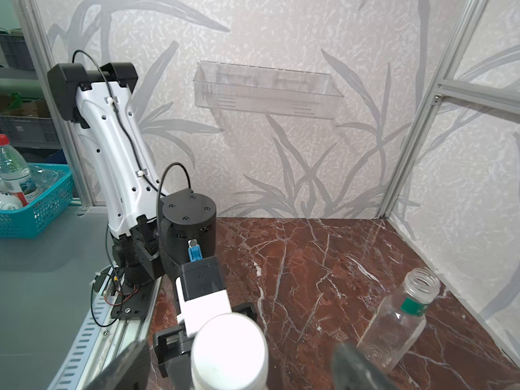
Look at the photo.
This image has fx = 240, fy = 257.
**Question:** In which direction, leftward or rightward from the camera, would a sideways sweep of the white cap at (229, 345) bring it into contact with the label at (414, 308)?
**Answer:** Rightward

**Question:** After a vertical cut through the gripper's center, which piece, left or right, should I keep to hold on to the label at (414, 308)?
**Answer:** Right

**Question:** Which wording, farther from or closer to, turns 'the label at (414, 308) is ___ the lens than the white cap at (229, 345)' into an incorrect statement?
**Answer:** Closer to

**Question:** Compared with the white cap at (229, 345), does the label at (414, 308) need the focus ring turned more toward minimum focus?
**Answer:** No

